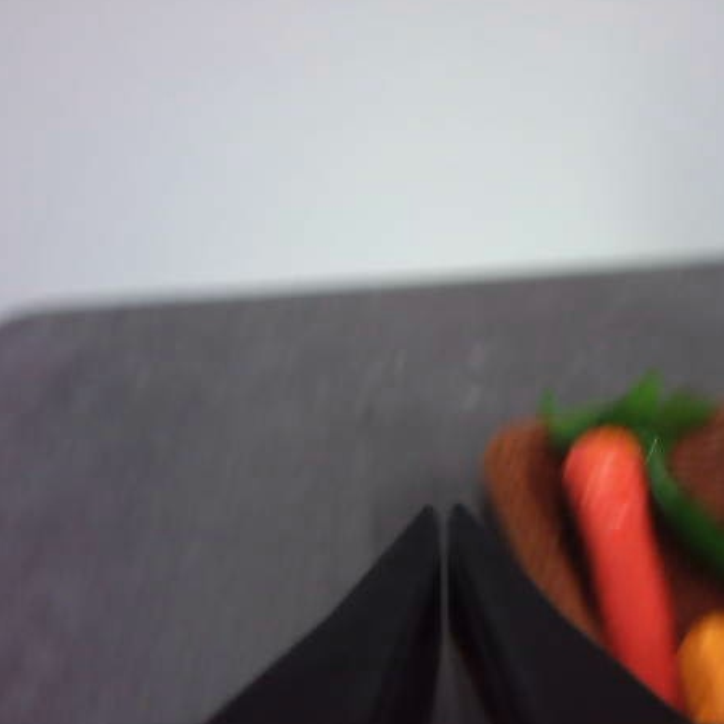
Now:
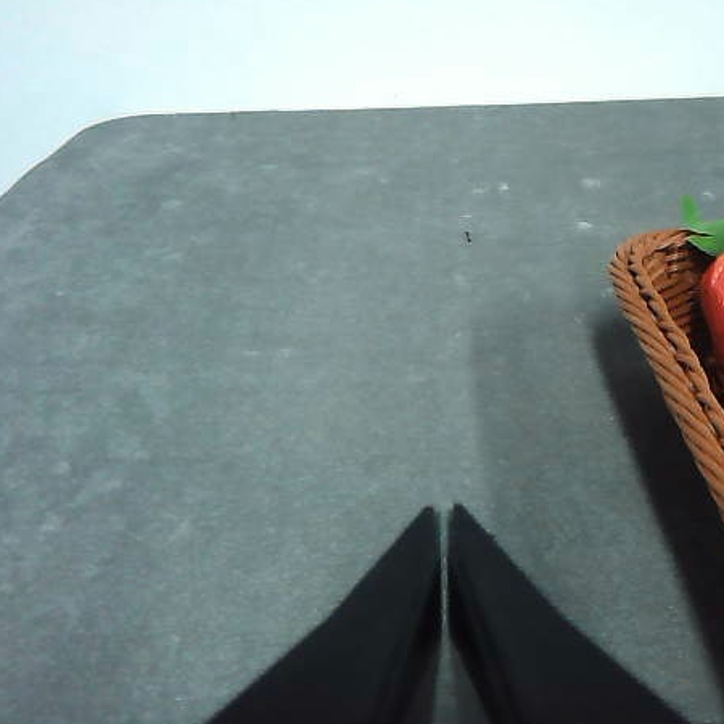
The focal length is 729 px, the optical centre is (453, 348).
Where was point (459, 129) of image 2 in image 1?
[358, 306]
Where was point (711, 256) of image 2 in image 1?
[567, 444]
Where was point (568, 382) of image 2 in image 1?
hidden
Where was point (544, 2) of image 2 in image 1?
[428, 196]
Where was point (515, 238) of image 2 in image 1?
[411, 416]
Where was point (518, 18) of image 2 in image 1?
[407, 209]
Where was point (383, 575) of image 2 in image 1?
on the gripper
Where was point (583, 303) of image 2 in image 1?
[470, 476]
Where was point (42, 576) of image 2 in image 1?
out of view
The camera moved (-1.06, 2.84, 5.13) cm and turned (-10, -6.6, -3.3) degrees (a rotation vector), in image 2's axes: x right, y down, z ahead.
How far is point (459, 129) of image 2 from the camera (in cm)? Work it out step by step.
Match in image 1: (358, 306)
Lens distortion: small
With the camera's turn undone = (358, 306) rotated by (10, 6.6, 3.3) degrees = (448, 173)
Parallax in y = 173 - 129 = 44 px
Pixels from centre = 173 - 348 = -175 px
Depth = (focal length * move down - pixels from centre * move ahead) / parallax = (729 * 2.84 - (-175) * 5.13) / 44 = (2070.36 - (-897.75)) / 44 = 2968.11 / 44 = 67.5 cm
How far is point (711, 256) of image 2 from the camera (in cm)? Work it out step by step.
Match in image 1: (567, 444)
Lens distortion: small
With the camera's turn undone = (567, 444) rotated by (10, 6.6, 3.3) degrees = (652, 326)
Parallax in y = 326 - 256 = 70 px
Pixels from centre = 326 - 348 = -22 px
Depth = (focal length * move down - pixels from centre * move ahead) / parallax = (729 * 2.84 - (-22) * 5.13) / 70 = (2070.36 - (-112.86)) / 70 = 2183.22 / 70 = 31.2 cm
